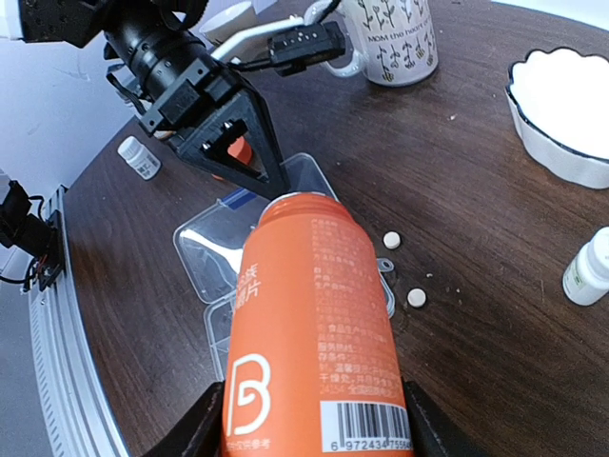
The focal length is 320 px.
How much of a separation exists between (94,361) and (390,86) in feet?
1.397

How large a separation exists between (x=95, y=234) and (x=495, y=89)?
1.725ft

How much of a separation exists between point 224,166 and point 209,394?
16.7 cm

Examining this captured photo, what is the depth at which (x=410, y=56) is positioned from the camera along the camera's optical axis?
271mm

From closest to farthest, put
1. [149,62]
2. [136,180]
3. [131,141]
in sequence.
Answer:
[149,62] < [131,141] < [136,180]

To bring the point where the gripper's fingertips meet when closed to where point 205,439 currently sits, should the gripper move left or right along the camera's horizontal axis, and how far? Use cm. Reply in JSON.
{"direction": "left", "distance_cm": 2.7}

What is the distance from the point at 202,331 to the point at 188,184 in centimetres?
18.4

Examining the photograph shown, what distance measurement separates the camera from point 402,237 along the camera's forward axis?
22.0cm

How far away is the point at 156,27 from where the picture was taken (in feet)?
0.619

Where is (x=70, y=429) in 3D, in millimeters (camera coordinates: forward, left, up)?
(230, 254, -217)

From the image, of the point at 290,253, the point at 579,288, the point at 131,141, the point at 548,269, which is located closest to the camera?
the point at 290,253

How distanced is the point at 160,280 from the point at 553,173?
14.06 inches

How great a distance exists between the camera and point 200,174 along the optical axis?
35.6 cm

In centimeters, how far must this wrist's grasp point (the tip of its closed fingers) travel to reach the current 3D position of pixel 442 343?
11.3

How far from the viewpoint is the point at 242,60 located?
215mm

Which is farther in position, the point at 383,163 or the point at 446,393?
the point at 383,163

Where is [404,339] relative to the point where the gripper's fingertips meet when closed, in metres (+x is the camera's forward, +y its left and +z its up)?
(0.091, -0.057, -0.014)

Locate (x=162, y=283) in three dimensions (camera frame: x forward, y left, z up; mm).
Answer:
(288, 142, -55)

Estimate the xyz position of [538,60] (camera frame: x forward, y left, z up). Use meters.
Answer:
(0.203, -0.197, 0.142)

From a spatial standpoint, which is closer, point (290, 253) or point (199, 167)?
point (290, 253)

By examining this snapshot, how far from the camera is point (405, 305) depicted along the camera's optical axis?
194 mm

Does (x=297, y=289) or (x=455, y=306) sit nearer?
(x=297, y=289)

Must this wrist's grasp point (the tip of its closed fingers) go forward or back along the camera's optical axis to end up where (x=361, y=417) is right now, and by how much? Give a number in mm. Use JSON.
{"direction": "back", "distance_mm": 32}

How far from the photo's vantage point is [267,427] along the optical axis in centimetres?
5.8

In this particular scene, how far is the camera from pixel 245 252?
0.361ft

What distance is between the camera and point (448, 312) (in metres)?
0.181

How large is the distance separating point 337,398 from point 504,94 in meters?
0.307
